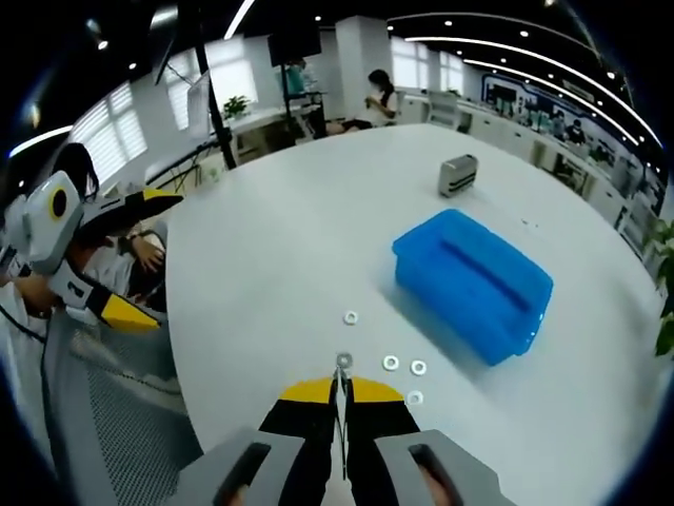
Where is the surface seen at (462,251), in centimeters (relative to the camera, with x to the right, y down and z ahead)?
(16.3, -2.6, 26.3)

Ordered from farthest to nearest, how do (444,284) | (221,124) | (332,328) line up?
(221,124) → (332,328) → (444,284)

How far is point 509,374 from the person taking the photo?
0.159m

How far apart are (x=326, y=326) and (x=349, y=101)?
14.857 feet

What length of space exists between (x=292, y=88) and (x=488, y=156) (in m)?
1.512

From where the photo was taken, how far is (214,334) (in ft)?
0.723

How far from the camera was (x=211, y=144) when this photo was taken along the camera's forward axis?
1.722ft

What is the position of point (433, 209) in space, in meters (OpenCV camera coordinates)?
(0.159, -0.105, 0.345)

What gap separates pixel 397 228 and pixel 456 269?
4.21 inches

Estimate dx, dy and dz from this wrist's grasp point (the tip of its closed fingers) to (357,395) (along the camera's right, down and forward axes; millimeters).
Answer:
(4, -9, -42)

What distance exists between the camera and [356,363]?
0.633 ft

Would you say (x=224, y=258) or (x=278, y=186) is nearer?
(x=224, y=258)

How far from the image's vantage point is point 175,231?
0.384 m

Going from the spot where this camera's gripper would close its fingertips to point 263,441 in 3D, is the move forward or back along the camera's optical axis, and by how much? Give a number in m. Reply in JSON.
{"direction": "back", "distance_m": 0.077}

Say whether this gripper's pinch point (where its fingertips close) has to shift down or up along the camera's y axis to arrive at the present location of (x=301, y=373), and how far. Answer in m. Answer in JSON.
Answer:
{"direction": "down", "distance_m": 0.033}

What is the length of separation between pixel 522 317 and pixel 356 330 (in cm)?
20.2

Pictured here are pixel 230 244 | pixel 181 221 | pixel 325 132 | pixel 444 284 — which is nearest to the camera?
pixel 444 284

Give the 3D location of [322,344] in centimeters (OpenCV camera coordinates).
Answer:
(-1.6, 7.1, 20.8)

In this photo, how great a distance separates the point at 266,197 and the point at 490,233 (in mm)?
395

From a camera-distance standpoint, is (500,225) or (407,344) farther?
(500,225)

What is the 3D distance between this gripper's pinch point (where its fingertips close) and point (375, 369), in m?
0.073

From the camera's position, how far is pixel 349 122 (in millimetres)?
1876

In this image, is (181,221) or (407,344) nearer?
(407,344)

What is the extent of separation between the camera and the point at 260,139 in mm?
2256

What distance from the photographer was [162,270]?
20.49 inches

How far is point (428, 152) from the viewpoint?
0.546 meters

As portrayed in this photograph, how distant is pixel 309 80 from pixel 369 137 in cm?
132.1
